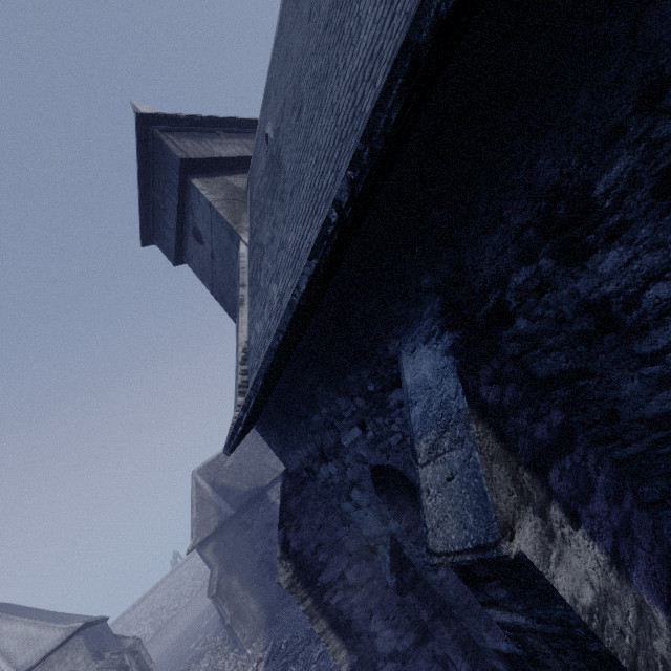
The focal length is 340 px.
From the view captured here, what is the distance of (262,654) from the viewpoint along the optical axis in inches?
679

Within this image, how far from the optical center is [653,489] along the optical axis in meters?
2.25

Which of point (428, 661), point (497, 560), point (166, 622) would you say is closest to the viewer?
point (497, 560)

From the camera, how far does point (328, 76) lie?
11.8 ft

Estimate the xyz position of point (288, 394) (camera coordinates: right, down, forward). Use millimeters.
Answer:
(-701, 890, 5039)

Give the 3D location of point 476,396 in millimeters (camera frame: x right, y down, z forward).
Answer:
(925, 402, 2201)

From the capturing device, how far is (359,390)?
3.90m

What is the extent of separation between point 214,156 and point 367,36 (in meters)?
8.02

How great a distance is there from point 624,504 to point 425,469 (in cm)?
125

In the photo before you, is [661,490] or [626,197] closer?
[626,197]

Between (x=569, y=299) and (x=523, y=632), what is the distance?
1983 millimetres

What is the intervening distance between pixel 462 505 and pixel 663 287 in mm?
1636

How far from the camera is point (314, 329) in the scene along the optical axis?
3998 mm

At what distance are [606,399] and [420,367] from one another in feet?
4.01

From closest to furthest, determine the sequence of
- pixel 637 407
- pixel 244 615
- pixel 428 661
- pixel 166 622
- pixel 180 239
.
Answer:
pixel 637 407, pixel 428 661, pixel 180 239, pixel 244 615, pixel 166 622

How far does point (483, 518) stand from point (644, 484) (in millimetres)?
1382

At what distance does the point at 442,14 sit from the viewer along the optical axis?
154cm

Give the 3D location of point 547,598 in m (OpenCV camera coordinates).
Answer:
(1.08, 1.33, 1.70)

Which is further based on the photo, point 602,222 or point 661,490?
point 661,490

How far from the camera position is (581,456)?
89.4 inches

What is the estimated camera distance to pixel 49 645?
47.9ft

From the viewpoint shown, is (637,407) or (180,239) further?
(180,239)

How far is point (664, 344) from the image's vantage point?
1.92m
